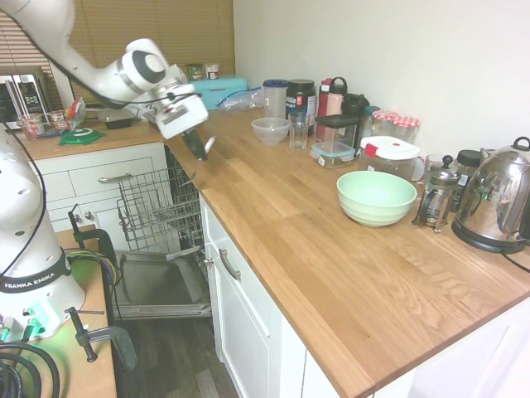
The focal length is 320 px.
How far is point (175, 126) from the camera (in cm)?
93.5
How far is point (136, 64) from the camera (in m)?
0.76
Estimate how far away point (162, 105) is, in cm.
88.1
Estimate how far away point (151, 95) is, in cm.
87.9
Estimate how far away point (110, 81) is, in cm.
78.4
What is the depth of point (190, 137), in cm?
93.5
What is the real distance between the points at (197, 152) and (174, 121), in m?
0.11
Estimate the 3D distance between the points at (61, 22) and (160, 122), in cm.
38.1
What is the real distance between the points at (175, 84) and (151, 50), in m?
0.10
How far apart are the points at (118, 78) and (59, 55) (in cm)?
12.6
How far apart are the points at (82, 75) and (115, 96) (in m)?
0.08
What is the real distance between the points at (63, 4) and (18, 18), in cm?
8.1
